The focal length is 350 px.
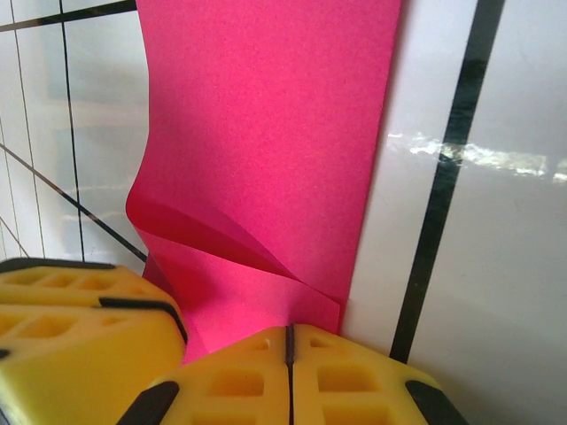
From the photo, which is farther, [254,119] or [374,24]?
[254,119]

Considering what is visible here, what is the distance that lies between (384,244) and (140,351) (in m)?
0.07

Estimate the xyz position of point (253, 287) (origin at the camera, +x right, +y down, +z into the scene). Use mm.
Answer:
(-9, 21, 102)

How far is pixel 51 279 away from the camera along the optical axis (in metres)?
0.11

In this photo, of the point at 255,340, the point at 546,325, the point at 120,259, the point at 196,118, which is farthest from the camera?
the point at 120,259

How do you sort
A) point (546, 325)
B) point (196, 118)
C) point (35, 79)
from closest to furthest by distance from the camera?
point (546, 325) → point (196, 118) → point (35, 79)

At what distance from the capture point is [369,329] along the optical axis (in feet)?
0.26

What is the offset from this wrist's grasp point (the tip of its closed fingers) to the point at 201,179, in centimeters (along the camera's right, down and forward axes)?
(-2.8, -4.6, 1.9)

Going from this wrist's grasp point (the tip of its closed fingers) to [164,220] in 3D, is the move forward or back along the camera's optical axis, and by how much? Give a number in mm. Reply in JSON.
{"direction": "forward", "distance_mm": 36}

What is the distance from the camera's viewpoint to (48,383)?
2.89 inches

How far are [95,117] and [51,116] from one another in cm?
7.2

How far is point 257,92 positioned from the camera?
3.52 inches

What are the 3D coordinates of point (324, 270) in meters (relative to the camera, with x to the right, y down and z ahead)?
(0.010, 0.013, 0.084)

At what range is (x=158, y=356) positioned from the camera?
0.296 feet

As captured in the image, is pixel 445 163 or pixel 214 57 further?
pixel 214 57

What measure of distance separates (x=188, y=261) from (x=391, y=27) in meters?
0.09

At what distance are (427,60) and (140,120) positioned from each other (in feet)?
0.37

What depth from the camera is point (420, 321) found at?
2.76 inches

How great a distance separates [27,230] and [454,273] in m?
0.38

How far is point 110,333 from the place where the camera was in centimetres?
8.3

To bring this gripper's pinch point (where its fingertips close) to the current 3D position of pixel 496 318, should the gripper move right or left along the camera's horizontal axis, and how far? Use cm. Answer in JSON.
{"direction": "right", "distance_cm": 3.5}

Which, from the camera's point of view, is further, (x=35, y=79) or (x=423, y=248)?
(x=35, y=79)

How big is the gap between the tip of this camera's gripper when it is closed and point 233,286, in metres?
0.03

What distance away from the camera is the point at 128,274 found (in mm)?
119

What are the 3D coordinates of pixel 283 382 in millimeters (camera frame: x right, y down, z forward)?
(0, 30, 64)

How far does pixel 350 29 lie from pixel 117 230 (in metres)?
0.15

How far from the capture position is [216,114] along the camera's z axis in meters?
0.10
